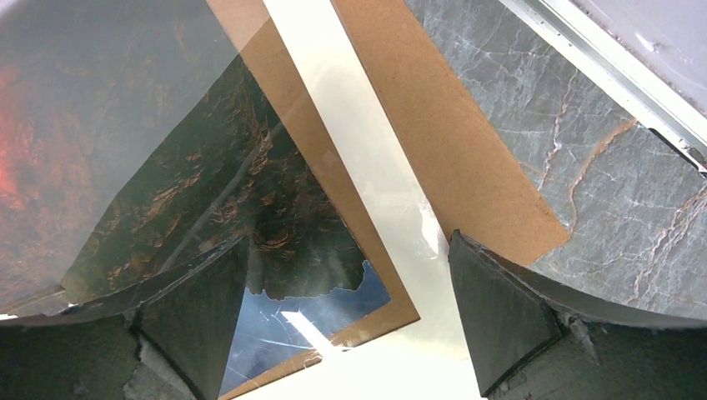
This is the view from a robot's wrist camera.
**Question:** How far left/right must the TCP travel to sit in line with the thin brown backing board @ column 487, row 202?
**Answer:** Right: 5.8 centimetres

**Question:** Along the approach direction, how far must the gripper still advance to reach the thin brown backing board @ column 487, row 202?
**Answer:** 1.4 centimetres

